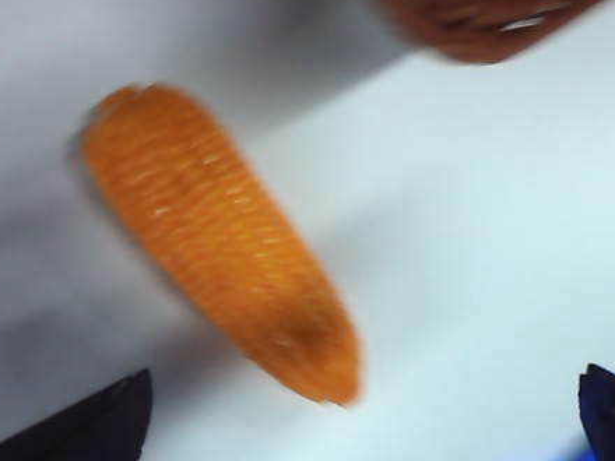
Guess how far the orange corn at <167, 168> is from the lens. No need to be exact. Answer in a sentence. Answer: The orange corn at <167, 168> appears at a camera distance of 20 cm.
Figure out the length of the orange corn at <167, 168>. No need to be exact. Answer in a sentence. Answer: Physically, the orange corn at <167, 168> is about 13 cm in length.
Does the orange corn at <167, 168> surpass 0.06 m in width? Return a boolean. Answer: false
